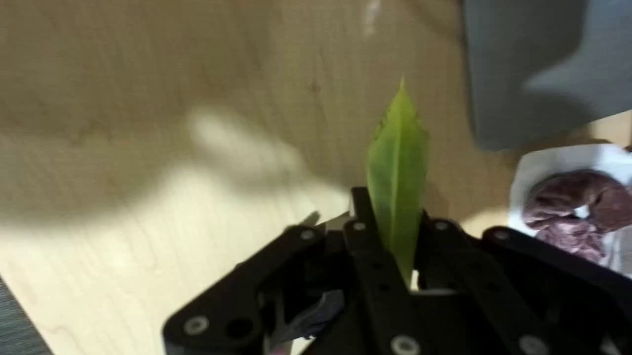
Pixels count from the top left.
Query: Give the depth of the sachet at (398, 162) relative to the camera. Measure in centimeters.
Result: Maybe 12.7cm.
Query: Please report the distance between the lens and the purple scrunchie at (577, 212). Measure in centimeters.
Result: Around 28.2cm.
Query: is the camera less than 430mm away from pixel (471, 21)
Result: yes
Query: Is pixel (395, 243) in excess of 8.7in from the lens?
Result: no
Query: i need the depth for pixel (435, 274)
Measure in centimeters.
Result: Somewhere near 12.5cm.
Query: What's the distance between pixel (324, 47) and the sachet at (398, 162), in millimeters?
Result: Close to 137mm.
